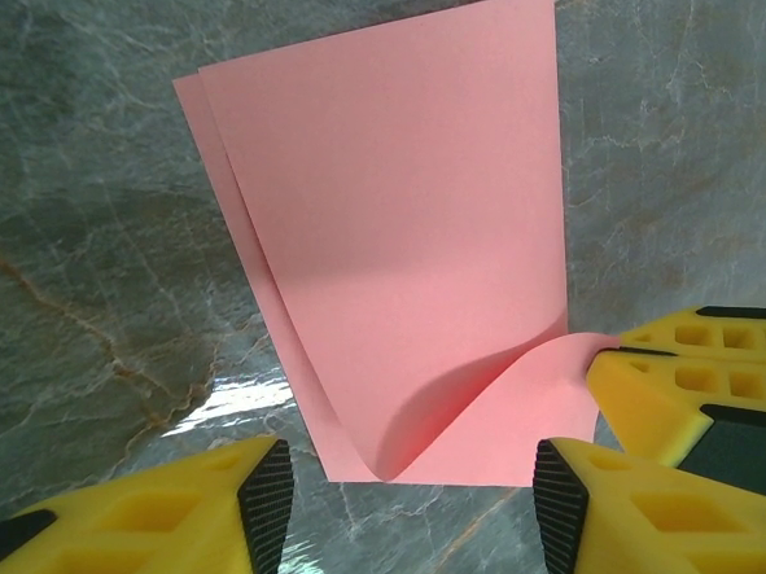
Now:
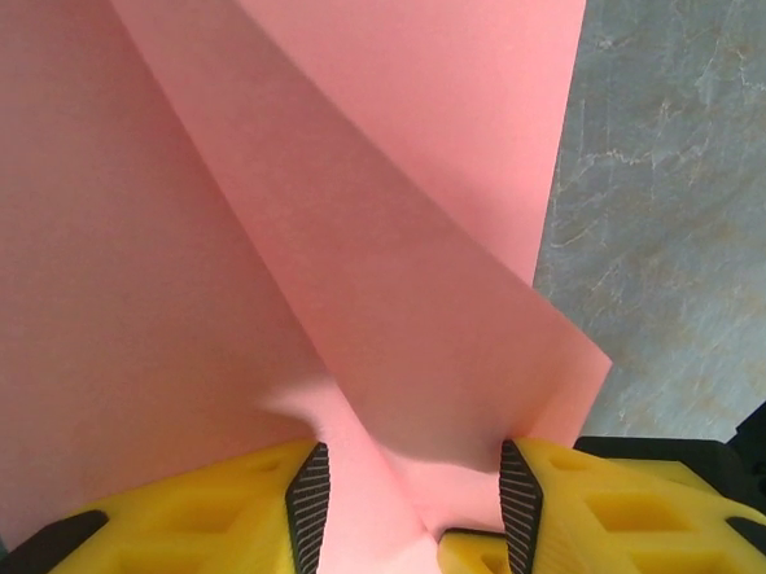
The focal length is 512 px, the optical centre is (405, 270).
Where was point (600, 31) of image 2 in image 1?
[589, 52]
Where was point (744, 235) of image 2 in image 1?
[731, 214]
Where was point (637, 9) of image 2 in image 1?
[613, 36]
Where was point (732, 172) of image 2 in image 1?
[710, 158]
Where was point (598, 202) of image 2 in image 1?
[600, 175]
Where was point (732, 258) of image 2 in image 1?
[724, 235]
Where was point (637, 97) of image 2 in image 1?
[621, 97]
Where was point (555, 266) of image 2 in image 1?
[572, 222]
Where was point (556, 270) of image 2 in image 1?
[573, 225]
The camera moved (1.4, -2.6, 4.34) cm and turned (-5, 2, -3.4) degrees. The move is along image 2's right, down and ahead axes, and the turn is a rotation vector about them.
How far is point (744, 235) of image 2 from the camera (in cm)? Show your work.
Same point in image 1: (731, 214)
Lens distortion: small
Corrected for the turn = (731, 214) rotated by (5, -2, 3.4) degrees = (714, 189)
Parallax in y = 189 - 235 = -46 px
Pixels from centre = 189 - 270 = -81 px
Depth = (focal length × move down - pixels from centre × move ahead) / parallax = (512 × (-2.6) - (-81) × 4.34) / (-46) = (-1331.2 - (-351.54)) / (-46) = -979.66 / (-46) = 21.3 cm
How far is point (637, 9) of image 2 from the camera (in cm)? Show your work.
Same point in image 1: (613, 36)
Lens distortion: small
Corrected for the turn = (613, 36) rotated by (5, -2, 3.4) degrees = (616, -4)
Parallax in x = 616 - 637 = -21 px
Pixels from centre = 616 - 405 = 211 px
Depth = (focal length × move right - pixels from centre × move ahead) / parallax = (512 × 1.4 - 211 × 4.34) / (-21) = (716.8 - 915.74) / (-21) = -198.94 / (-21) = 9.5 cm
